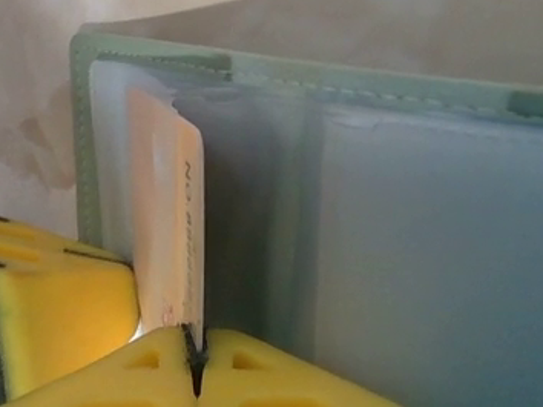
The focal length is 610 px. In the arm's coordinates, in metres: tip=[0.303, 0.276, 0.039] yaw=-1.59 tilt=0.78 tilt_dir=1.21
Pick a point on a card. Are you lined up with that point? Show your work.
Card: at (169, 205)
Spot straight below the gripper: (291, 305)
Error right in the image ≈ -0.018 m
Error up in the image ≈ 0.019 m
Image right, in the arm's axes = (cos(yaw), sin(yaw)) = (cos(-1.59), sin(-1.59)) = (-0.019, -1.000)
Image up, in the arm's axes = (-sin(yaw), cos(yaw)) = (1.000, -0.019)
Move = error right · image right + error up · image up = -0.018 · (-0.019, -1.000) + 0.019 · (1.000, -0.019) = (0.019, 0.018) m
Goal = tip + move = (0.303, 0.276) + (0.019, 0.018) = (0.322, 0.294) m
Distance to move = √(0.019² + 0.018²) = 0.026 m
Lined up (within 0.02 m)? 0.026 ≥ 0.02, so no
